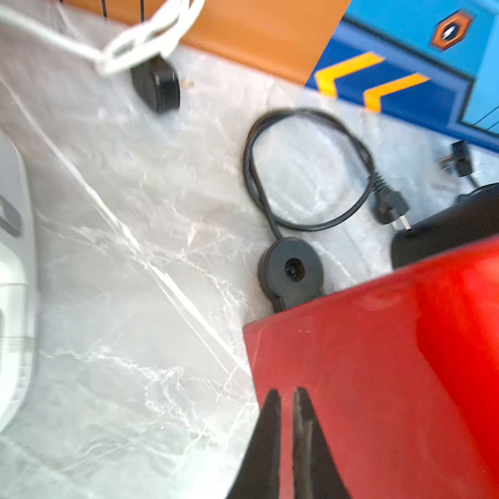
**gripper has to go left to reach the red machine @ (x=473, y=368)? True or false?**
False

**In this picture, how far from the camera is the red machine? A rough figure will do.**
9 cm

